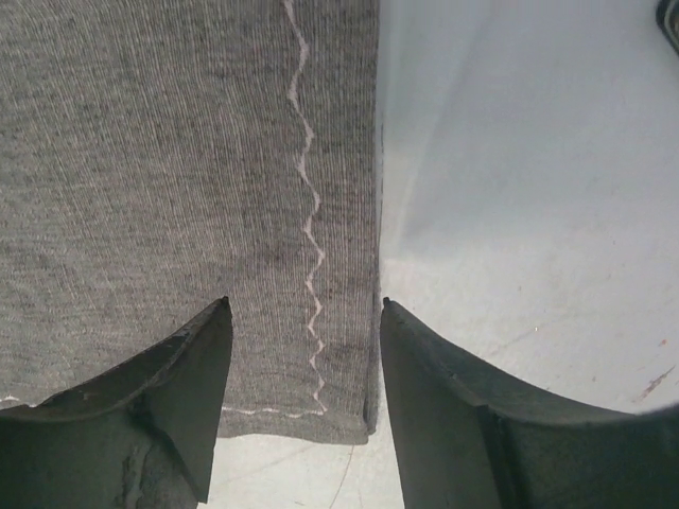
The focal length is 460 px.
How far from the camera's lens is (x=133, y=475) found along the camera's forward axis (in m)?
0.06

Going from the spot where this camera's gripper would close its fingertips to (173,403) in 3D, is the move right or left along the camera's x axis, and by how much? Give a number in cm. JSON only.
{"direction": "left", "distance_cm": 1.9}

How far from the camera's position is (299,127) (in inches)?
5.27

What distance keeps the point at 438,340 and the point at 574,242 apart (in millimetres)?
76

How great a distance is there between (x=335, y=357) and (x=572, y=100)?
4.83 inches

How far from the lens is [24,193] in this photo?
0.15 metres

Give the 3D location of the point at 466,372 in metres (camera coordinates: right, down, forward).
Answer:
(0.024, 0.022, 0.088)

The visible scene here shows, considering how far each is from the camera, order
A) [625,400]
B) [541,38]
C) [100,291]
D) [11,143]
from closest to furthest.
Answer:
[541,38], [11,143], [100,291], [625,400]

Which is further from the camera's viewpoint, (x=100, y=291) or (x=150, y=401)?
(x=100, y=291)

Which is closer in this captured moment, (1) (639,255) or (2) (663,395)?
(1) (639,255)

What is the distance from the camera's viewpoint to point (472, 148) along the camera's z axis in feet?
0.45

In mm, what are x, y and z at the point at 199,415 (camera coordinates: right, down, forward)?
(-32, 37, 102)

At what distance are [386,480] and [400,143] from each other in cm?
19.7

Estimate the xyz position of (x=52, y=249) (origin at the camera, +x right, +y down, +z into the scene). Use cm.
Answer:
(-10.8, -0.2, 16.4)

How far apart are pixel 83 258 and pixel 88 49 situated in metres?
0.08

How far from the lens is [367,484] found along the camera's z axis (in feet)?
0.85

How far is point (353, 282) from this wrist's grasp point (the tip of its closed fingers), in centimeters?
2.7

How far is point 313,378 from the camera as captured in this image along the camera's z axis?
19.4 cm

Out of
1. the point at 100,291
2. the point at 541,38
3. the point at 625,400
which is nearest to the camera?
the point at 541,38

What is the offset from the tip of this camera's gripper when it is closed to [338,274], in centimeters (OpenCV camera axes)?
(1.1, -1.0, 1.7)

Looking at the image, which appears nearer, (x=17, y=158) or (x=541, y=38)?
(x=541, y=38)

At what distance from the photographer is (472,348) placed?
7.35 inches

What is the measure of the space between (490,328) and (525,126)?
80 millimetres

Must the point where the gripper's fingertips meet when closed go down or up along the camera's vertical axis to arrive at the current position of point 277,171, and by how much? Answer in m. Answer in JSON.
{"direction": "up", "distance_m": 0.043}

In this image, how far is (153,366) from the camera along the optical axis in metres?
0.09

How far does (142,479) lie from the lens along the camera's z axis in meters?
0.07

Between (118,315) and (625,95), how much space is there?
0.622 ft
